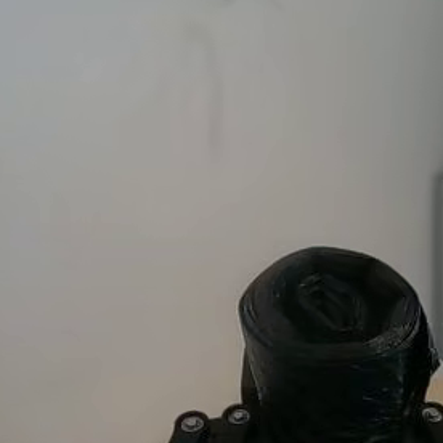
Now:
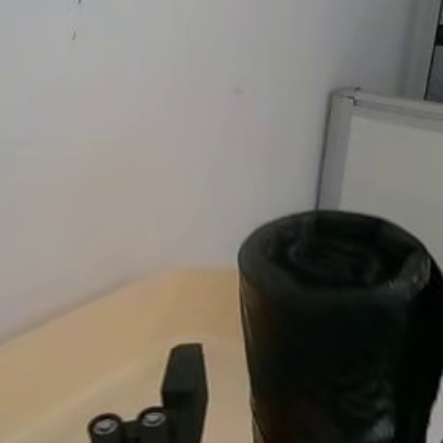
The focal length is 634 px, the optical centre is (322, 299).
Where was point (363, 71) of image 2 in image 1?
out of view
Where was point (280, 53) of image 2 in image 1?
[385, 159]
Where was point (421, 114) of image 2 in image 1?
out of view
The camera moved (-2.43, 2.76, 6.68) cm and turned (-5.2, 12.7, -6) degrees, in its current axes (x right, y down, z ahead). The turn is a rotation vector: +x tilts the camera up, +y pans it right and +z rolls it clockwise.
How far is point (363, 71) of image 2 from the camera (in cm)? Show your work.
In image 1: out of view, so can't triangulate
Depth by eye ~ 88.2 cm
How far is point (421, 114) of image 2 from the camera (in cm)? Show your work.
In image 1: out of view, so can't triangulate
Depth by eye ~ 78.7 cm
